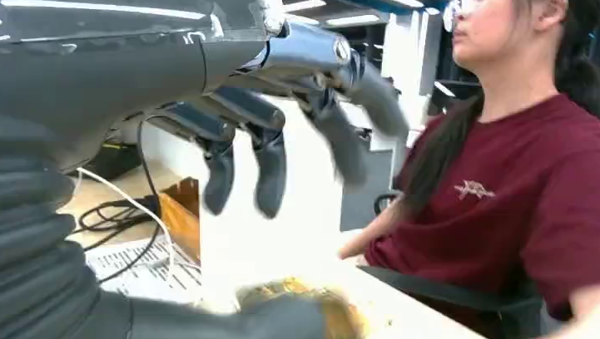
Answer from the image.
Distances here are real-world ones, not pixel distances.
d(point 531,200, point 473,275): 146 millimeters
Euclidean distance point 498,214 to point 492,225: 20 millimeters
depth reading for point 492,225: 494 millimeters
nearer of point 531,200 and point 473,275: Point 531,200
